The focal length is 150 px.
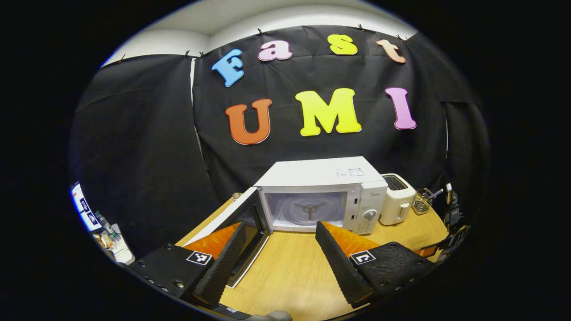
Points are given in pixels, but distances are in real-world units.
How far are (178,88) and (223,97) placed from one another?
1.270ft

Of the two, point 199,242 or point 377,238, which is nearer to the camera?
point 199,242

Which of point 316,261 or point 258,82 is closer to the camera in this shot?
point 316,261

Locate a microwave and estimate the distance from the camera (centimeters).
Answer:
(321, 191), 39.7 centimeters

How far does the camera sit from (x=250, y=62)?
2.357ft

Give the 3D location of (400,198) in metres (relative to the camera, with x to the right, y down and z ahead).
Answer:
(0.400, 0.141, 0.354)

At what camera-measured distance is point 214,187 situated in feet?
3.187

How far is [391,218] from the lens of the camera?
0.385 metres

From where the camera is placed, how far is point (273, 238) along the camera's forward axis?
48.0 cm

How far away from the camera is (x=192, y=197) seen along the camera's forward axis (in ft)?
2.704

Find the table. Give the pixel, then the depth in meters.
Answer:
(290,267), 0.329 meters

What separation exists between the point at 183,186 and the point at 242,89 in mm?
831

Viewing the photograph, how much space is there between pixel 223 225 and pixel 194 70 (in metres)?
1.271

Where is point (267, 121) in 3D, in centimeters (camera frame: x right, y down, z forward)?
(-10.0, -27.8, 81.4)

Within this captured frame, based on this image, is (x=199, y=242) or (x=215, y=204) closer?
(x=199, y=242)

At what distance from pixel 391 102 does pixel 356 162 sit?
54.5cm

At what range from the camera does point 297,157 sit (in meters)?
0.834

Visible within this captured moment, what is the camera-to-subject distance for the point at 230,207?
341 millimetres

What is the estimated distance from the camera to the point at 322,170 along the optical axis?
0.489 metres
